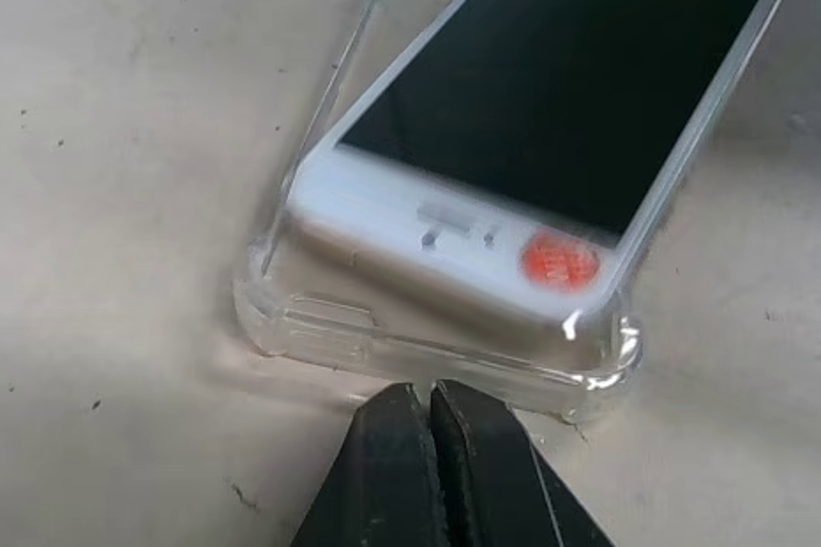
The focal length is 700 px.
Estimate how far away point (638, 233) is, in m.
0.109
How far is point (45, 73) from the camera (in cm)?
14.3
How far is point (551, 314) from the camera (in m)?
0.102
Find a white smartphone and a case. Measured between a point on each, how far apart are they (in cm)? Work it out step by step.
White smartphone: at (504, 170), depth ≈ 11.4 cm
Case: at (308, 306), depth ≈ 11.2 cm
Offset across the image ≈ 3.9 cm
Depth offset = 11.4 - 11.2 = 0.2 cm
Total distance = √(offset across the image² + depth offset²) = √(3.9² + 0.2²) = 3.9 cm
